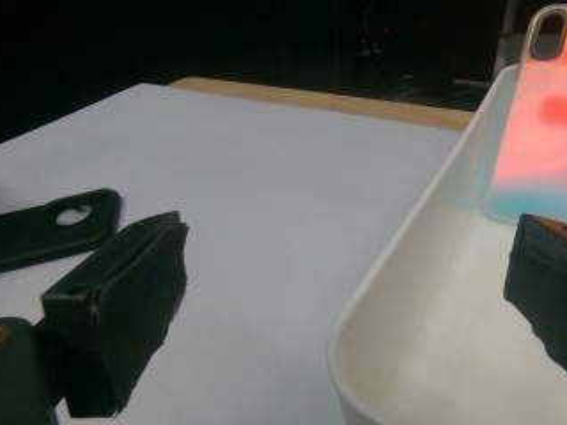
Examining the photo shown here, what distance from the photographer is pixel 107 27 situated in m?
1.213

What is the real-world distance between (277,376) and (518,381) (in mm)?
121

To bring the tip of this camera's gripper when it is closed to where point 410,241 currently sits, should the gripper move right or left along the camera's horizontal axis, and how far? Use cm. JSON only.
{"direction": "right", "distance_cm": 3.4}

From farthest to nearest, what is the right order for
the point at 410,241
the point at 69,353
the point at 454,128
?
the point at 454,128, the point at 410,241, the point at 69,353

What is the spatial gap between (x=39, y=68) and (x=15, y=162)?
762 mm

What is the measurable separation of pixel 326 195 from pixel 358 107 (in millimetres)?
240

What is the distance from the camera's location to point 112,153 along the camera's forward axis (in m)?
0.457

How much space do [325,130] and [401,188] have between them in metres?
0.141

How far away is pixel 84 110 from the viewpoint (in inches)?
23.29

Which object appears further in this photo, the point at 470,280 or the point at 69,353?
the point at 470,280

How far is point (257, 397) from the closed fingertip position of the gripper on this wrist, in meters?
0.127

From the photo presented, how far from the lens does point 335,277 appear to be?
0.255 meters

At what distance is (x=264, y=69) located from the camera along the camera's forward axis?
62.99 inches

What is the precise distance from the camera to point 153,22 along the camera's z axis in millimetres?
1346

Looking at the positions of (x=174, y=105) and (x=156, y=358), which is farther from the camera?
(x=174, y=105)

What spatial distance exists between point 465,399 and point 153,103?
0.546m

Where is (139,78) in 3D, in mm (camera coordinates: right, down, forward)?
(-493, -459, 1347)

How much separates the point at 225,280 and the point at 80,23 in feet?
3.910

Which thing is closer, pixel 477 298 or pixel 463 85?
pixel 477 298

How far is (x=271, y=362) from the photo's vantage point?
21.2 cm

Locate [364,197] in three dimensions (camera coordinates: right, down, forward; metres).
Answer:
(0.068, -0.013, 0.321)

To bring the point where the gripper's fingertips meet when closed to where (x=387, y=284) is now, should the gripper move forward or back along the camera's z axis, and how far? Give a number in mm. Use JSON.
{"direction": "forward", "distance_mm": 25}

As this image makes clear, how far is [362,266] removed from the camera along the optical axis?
259 mm

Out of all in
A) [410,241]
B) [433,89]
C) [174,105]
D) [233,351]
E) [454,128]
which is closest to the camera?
[410,241]

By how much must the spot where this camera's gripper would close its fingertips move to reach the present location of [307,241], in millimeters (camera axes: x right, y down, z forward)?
(3, 15, 175)

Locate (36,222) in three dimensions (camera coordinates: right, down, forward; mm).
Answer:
(-211, 8, 342)

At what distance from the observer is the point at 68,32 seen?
1.120 m
